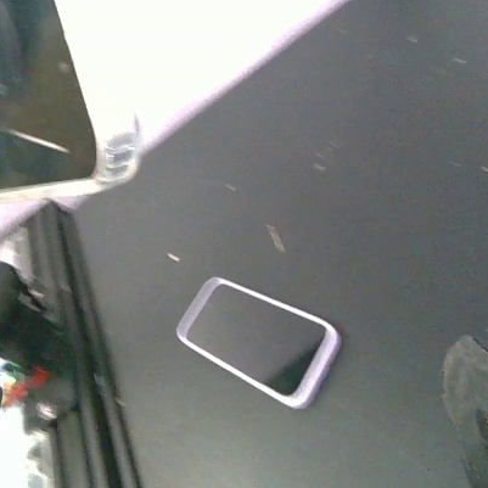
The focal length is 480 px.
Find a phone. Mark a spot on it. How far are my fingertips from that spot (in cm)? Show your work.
Where the fingertips would meet: pixel (221, 363), depth ≈ 9.6 cm
Phone: pixel (276, 347), depth ≈ 43.8 cm
Forward = object depth - fingertip depth = 43.8 - 9.6 = 34.2 cm
Right of the fingertips ≈ 6.1 cm
Down from the fingertips ≈ 10.5 cm
Straight-line distance = √(forward² + right² + down²) = √(34.2² + 6.1² + 10.5²) = 36.3 cm
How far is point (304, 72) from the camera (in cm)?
70.8
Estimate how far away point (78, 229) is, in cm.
75.1
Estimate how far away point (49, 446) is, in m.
0.496
